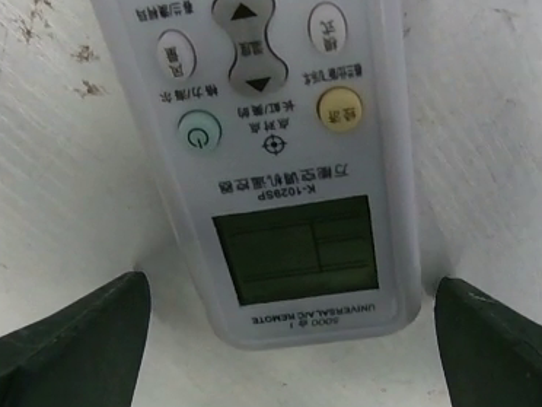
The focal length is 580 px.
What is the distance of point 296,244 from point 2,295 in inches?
3.45

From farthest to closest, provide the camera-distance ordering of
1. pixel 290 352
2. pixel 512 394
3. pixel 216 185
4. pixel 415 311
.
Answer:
pixel 290 352, pixel 415 311, pixel 216 185, pixel 512 394

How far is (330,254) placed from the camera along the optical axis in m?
0.121

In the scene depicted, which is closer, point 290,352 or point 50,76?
point 50,76

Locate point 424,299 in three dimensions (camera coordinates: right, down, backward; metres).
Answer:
(0.041, 0.026, -0.151)

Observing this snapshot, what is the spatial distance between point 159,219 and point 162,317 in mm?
33

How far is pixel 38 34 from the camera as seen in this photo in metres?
0.116

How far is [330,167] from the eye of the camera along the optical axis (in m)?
0.109

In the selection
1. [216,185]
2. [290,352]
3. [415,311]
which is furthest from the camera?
[290,352]

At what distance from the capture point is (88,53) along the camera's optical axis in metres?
0.118

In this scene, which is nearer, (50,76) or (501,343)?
(501,343)

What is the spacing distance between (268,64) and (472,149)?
0.054 m

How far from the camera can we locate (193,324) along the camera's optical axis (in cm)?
16.0

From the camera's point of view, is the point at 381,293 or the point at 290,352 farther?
the point at 290,352

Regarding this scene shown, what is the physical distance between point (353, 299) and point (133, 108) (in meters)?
0.062

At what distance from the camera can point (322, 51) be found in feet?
0.319

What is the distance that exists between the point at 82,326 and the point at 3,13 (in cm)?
6.2

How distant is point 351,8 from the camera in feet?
0.309

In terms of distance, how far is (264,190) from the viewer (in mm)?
113

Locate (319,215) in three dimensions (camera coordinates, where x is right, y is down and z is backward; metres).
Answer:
(0.010, 0.002, -0.115)

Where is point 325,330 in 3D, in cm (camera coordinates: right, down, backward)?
(1.3, 3.0, -13.3)

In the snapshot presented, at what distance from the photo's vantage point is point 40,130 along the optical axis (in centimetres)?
12.8

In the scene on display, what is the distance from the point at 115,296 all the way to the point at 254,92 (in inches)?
2.14
